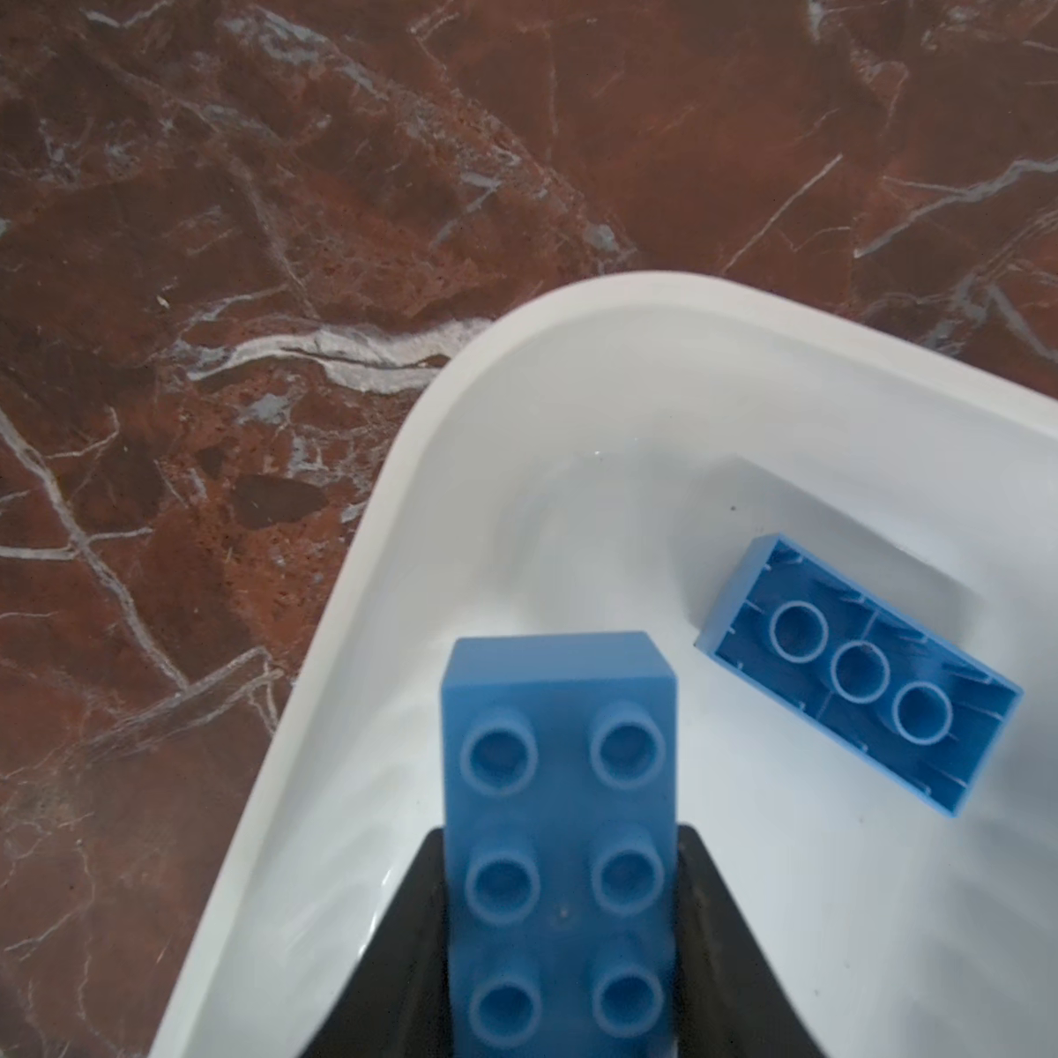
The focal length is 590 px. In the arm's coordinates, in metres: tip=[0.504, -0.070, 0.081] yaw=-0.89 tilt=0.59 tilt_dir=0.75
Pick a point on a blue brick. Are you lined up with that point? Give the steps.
Blue brick: at (559, 707)
Where the gripper would land: (560, 869)
Error right in the image ≈ 0.001 m
Error up in the image ≈ 0.026 m
Image right, in the arm's axes = (cos(yaw), sin(yaw)) = (cos(-0.89), sin(-0.89)) = (0.629, -0.777)
Image up, in the arm's axes = (-sin(yaw), cos(yaw)) = (0.777, 0.629)
Move = error right × image right + error up × image up = 0.001 × (0.629, -0.777) + 0.026 × (0.777, 0.629) = (0.021, 0.016) m
New position = tip + move = (0.504, -0.070) + (0.021, 0.016) = (0.525, -0.054) m
Distance to move = √(0.021² + 0.016²) = 0.026 m
Lined up (within 0.02 m)? 0.026 ≥ 0.02, so no
